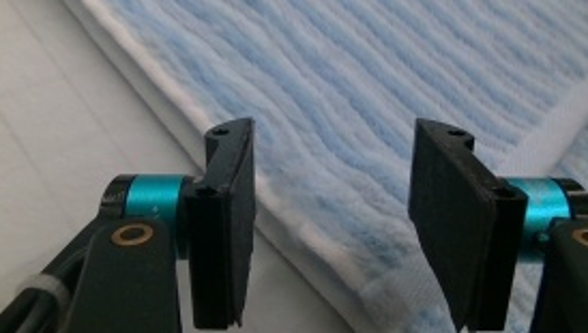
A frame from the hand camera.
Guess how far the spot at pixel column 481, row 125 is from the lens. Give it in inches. 6.8 inches.
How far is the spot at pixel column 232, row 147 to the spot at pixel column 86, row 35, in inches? 3.5 inches.
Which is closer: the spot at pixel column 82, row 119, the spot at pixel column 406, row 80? The spot at pixel column 82, row 119.
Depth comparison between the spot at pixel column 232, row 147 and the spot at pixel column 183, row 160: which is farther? The spot at pixel column 183, row 160.
